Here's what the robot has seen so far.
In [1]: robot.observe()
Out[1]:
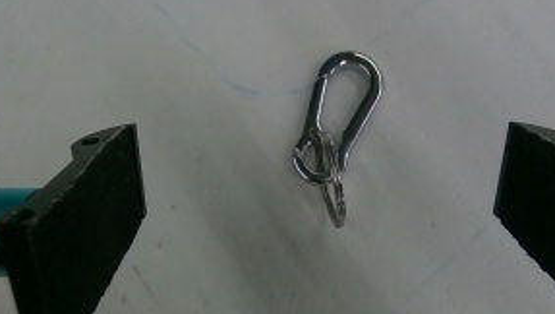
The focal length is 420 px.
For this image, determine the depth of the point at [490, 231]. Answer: 0.138 m
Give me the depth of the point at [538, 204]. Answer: 0.088 m
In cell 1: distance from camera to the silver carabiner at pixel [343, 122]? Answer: 0.145 m
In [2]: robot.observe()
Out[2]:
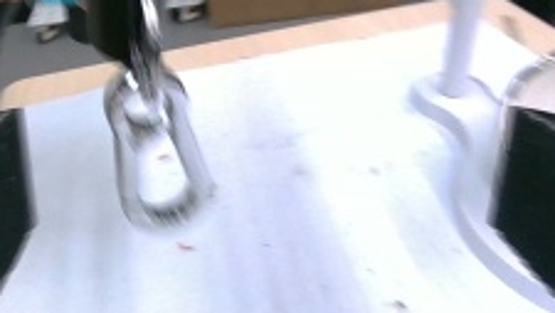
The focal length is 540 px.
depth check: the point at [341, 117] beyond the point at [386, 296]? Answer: Yes
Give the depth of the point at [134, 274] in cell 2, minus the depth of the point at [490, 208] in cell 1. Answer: 0.204 m
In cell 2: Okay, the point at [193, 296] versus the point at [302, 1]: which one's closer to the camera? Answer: The point at [193, 296]
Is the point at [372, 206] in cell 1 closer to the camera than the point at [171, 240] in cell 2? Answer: Yes
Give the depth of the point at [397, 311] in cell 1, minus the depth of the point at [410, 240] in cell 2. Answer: -0.226 m
